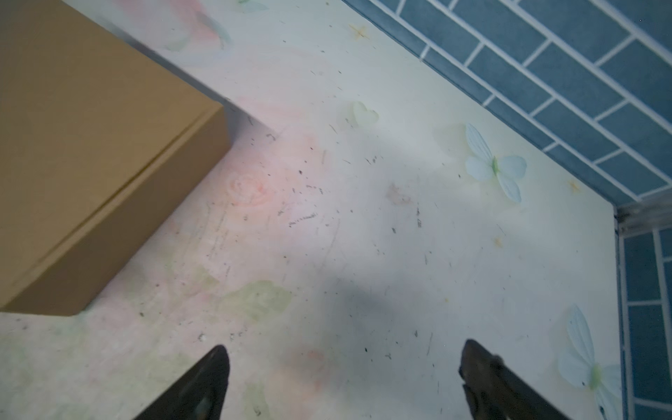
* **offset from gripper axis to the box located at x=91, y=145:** 15.0 cm left and 6.1 cm up
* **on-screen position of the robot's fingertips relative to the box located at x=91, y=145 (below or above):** below
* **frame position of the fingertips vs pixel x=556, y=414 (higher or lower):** higher
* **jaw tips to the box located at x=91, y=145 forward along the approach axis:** 8.1 cm
